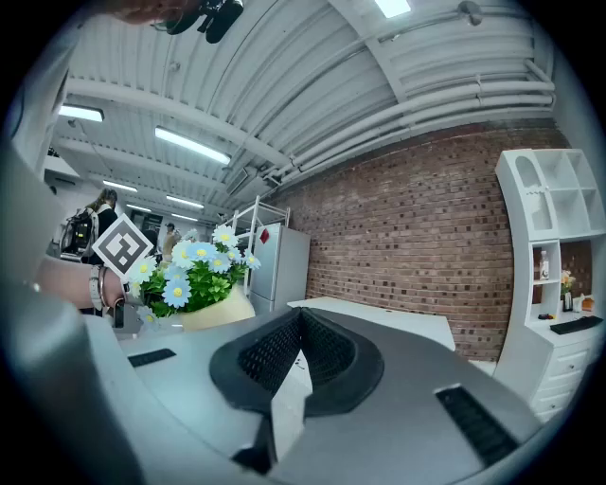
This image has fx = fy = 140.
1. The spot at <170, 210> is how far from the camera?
4.042 m, roughly.
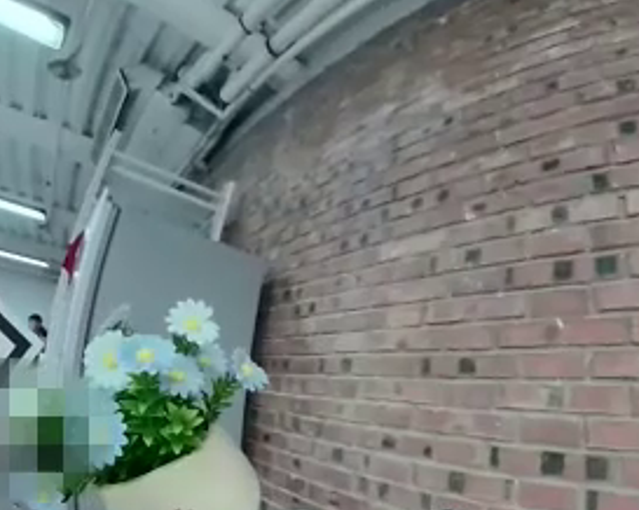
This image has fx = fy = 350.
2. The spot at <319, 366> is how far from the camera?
0.997 m, roughly.
